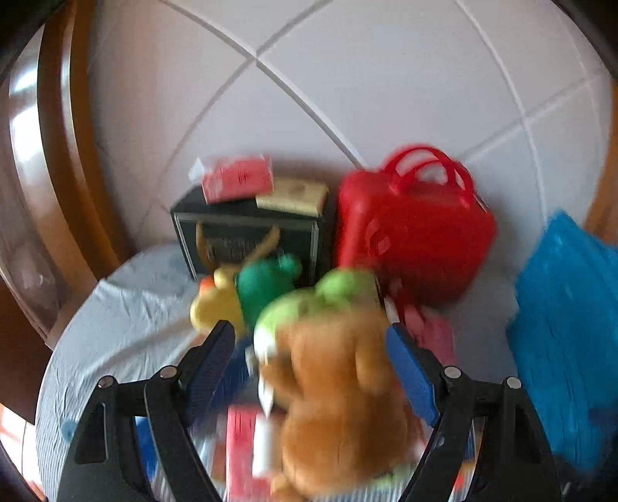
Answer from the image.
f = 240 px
Q: distance camera the point at x=274, y=97
Roughly is fine.
A: About 360 millimeters.
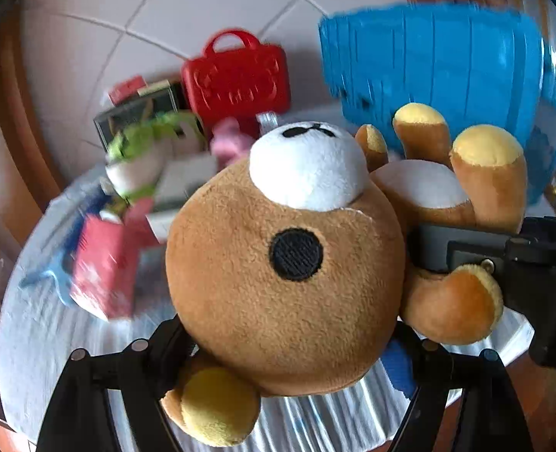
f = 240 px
Q: distance camera the point at x=303, y=95
Roughly is fine.
A: About 764 millimeters.
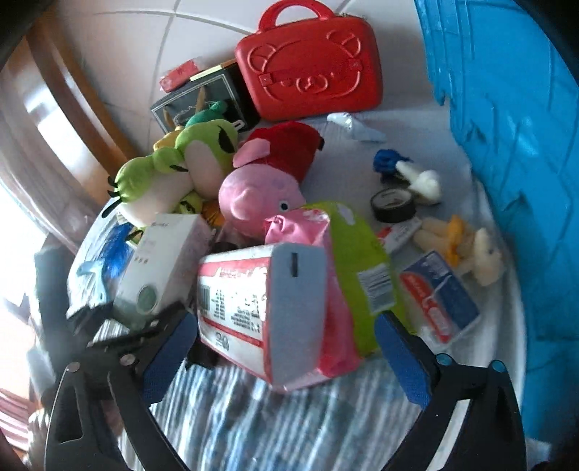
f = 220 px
Q: distance camera the point at x=223, y=374
Roughly is fine.
A: About 193 millimeters.
